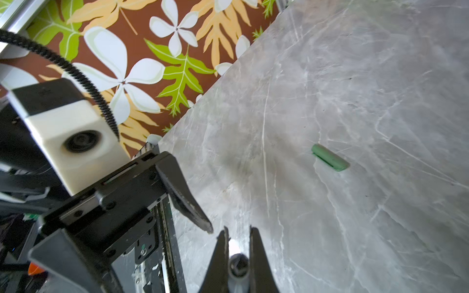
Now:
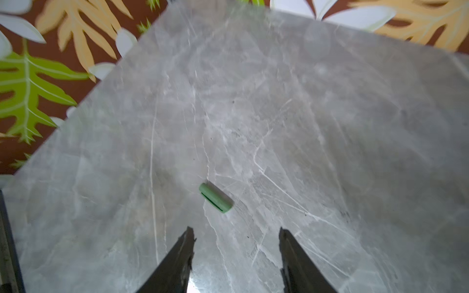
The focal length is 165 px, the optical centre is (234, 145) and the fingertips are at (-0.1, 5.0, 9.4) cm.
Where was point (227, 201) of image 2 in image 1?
[342, 162]
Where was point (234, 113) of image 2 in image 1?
[351, 88]
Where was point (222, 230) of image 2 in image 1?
[334, 186]
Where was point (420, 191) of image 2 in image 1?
out of view
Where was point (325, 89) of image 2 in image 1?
out of view
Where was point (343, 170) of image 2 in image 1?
out of view
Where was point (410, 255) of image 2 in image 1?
out of view
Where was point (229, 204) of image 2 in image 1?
[344, 165]
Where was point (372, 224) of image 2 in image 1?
out of view
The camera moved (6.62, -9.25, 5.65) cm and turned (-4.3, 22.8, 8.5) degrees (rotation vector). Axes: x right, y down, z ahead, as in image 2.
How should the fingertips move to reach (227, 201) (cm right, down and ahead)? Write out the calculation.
Same point in image 1: (342, 162)
Lens distortion: small
With the camera's turn undone = (342, 162) rotated by (4.3, -22.8, -8.5) degrees = (265, 139)
Shift in y = 139 - 201 = -62 px
Pixels from centre = 139 - 145 = -6 px
Depth = (focal length * move down - pixels from centre * move ahead) / shift = (165 * (-9.25) - (-6) * 5.65) / (-62) = (-1526.25 - (-33.9)) / (-62) = -1492.35 / (-62) = 24.1 cm
Right of the camera: about -1.0 cm
Down from the camera: about 7.7 cm
Offset = (right, down, depth) - fingertips = (-1.0, 7.7, 24.1) - (-0.1, 5.0, 9.4) = (-0.9, 2.7, 14.7) cm
Between the fingers? no
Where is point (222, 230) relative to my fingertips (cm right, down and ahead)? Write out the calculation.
Same point in image 1: (334, 186)
Lens distortion: small
With the camera's turn undone = (334, 186) rotated by (4.3, -22.8, -8.5) degrees = (261, 160)
Shift in y = 160 - 230 = -70 px
Pixels from centre = 160 - 145 = 15 px
Depth = (focal length * move down - pixels from centre * move ahead) / shift = (165 * (-9.25) - 15 * 5.65) / (-70) = (-1526.25 - 84.75) / (-70) = -1611 / (-70) = 23.0 cm
Right of the camera: about -1.7 cm
Down from the camera: about 11.1 cm
Offset = (right, down, depth) - fingertips = (-1.7, 11.1, 23.0) - (-0.1, 5.0, 9.4) = (-1.6, 6.1, 13.6) cm
Between the fingers? no
